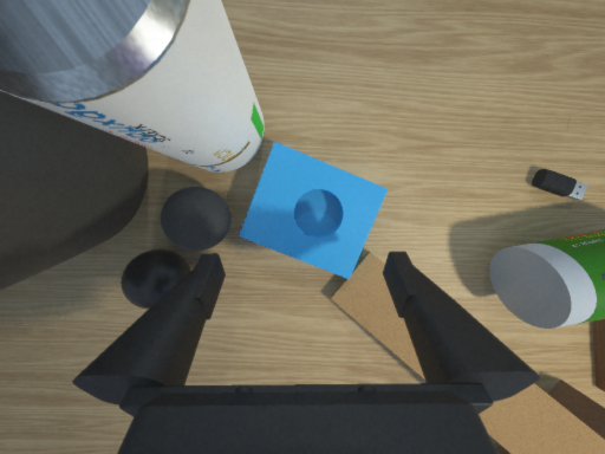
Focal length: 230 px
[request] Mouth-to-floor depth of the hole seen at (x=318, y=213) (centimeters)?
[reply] 1.2
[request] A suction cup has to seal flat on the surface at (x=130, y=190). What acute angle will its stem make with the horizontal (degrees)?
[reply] 12
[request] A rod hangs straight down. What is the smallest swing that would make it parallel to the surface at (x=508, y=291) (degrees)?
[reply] 0
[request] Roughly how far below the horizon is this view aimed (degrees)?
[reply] 84
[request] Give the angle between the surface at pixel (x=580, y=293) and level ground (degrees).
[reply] 9
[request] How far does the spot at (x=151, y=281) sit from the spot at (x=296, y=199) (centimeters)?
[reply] 10.3
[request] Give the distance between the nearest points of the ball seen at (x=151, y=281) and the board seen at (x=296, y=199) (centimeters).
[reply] 4.2
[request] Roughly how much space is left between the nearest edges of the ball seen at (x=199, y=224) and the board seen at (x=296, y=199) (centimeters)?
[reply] 0.7
